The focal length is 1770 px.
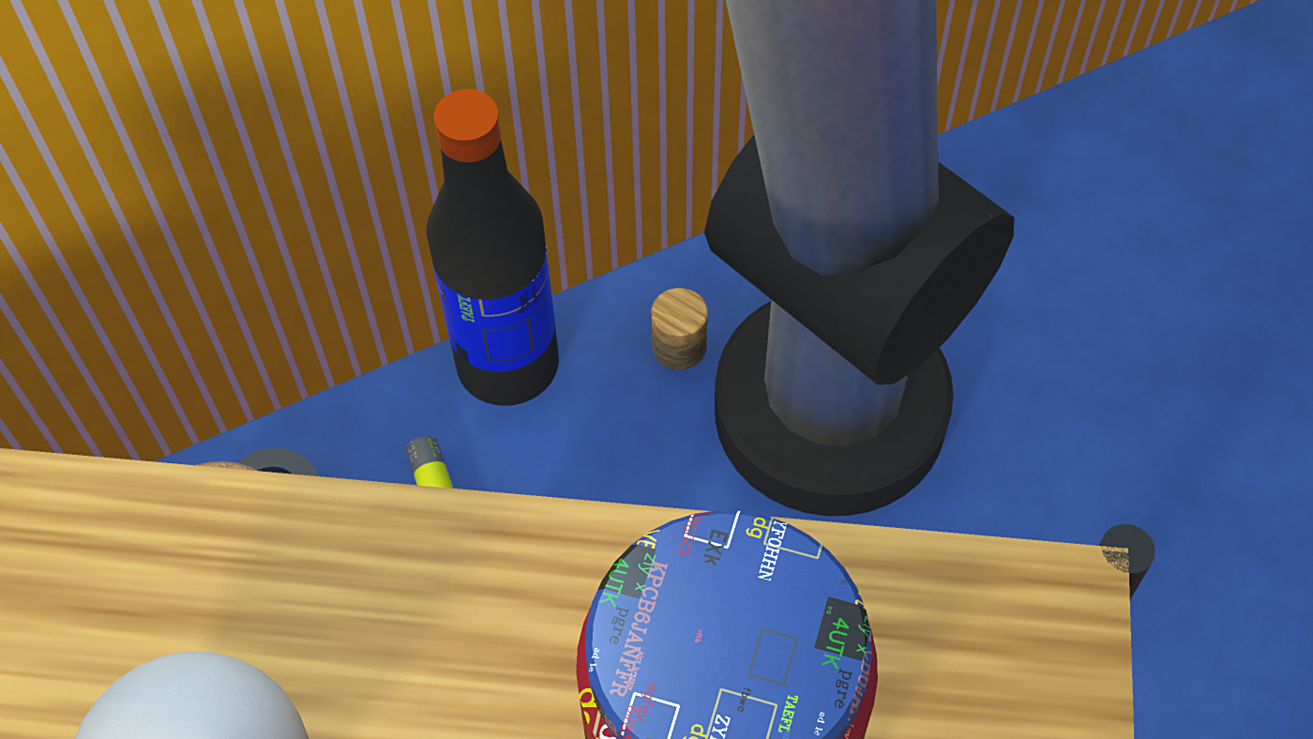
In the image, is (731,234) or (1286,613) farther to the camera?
(1286,613)

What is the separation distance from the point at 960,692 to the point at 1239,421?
1.552 feet

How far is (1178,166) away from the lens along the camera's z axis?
3.575 feet

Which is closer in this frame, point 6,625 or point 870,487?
point 6,625

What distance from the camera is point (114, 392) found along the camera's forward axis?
1.540m

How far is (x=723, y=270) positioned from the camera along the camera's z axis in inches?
41.57

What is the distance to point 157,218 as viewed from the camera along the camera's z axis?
1.380 meters

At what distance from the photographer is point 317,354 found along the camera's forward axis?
1.638 m

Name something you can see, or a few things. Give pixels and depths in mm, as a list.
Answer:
- bottle [490,260]: 886 mm

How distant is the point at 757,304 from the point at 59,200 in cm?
57.7

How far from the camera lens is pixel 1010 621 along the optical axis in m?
0.608

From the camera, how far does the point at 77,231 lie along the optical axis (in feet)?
4.429

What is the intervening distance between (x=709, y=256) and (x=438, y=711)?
0.512m

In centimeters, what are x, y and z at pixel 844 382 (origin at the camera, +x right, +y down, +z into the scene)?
(9.5, 0.6, 89.7)

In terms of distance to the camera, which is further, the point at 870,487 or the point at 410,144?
the point at 410,144

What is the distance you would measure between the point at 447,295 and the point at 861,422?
22.8 cm

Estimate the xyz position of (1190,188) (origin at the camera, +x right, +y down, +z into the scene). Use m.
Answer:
(0.327, -0.110, 1.081)

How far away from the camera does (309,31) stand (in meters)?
1.291
